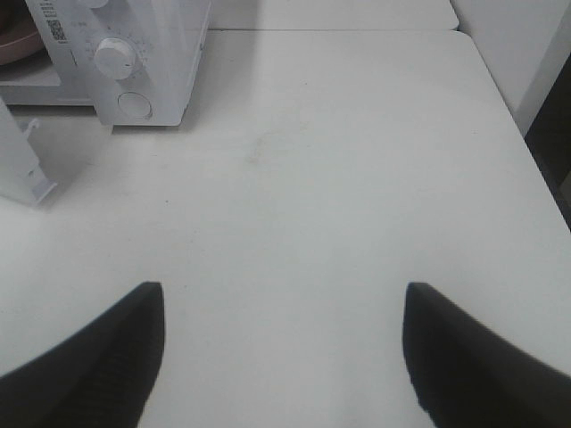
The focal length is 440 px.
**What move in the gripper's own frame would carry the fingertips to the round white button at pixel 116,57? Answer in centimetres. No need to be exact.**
left by 16, then up by 4, then forward by 35

